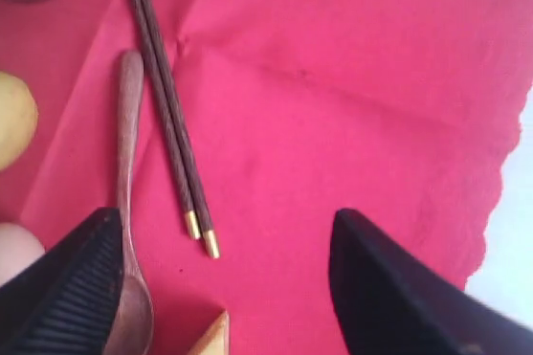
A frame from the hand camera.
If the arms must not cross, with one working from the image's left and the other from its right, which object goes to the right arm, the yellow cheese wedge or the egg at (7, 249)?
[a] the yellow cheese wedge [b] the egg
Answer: [a] the yellow cheese wedge
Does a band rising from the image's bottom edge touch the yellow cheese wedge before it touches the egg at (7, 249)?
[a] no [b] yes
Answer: [b] yes
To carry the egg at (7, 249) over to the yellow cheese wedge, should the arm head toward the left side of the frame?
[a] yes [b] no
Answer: [b] no
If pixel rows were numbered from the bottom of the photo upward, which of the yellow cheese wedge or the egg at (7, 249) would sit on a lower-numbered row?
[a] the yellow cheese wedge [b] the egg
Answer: [a] the yellow cheese wedge
